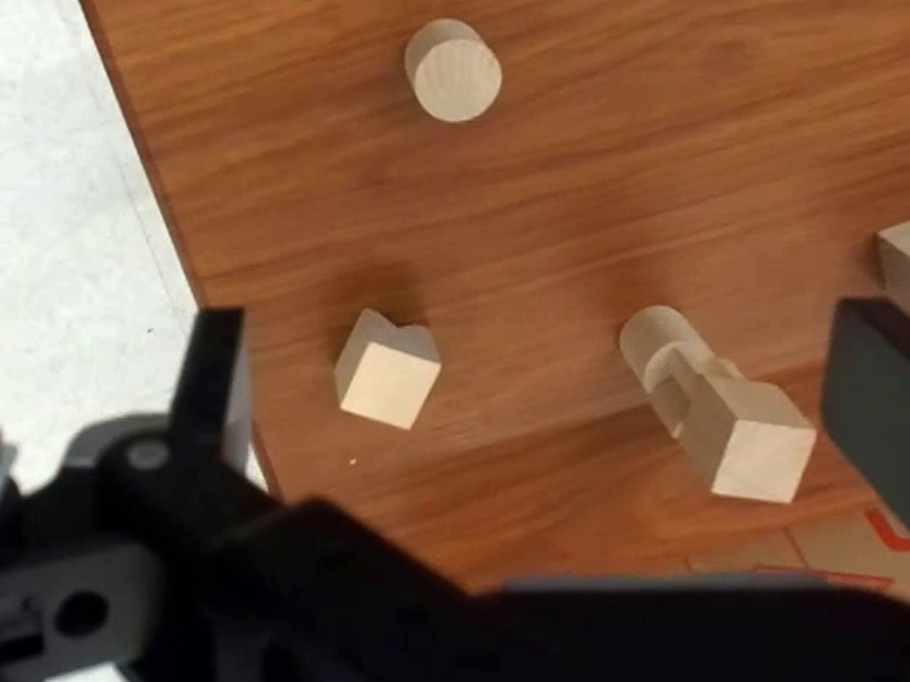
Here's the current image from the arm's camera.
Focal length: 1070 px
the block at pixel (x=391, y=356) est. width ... 37 mm
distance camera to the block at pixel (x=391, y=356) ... 393 mm
